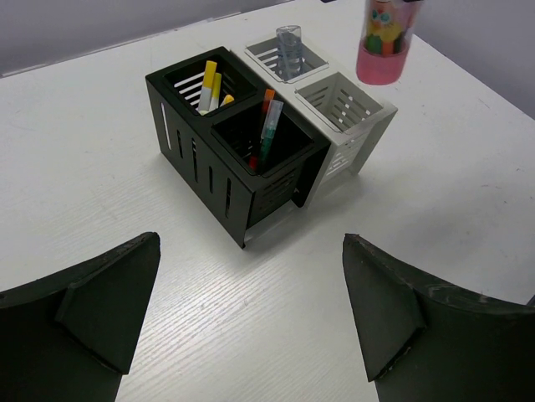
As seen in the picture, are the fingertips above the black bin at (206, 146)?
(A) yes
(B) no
(B)
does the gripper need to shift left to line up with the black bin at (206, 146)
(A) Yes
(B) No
(A)
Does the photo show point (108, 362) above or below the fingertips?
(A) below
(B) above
(A)
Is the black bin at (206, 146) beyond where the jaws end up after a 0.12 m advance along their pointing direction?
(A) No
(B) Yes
(B)
